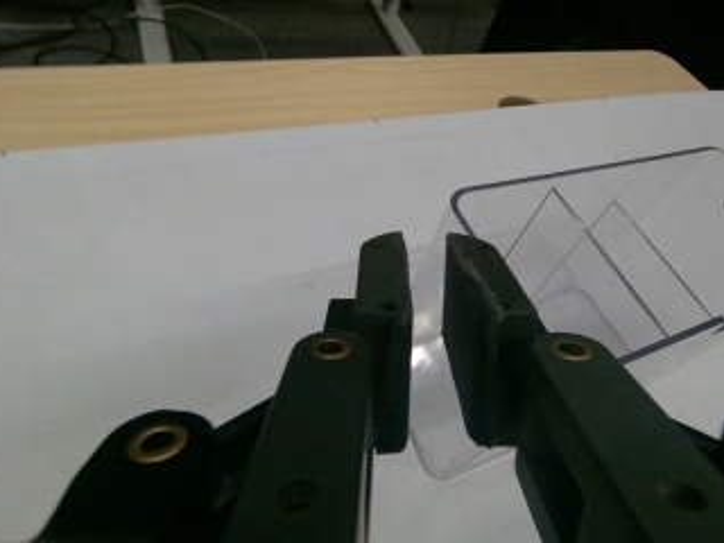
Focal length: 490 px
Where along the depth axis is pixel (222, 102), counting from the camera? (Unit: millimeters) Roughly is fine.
326 millimetres
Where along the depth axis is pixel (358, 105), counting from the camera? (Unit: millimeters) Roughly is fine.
351 millimetres
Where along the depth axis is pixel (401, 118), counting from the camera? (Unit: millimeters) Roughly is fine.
318 millimetres
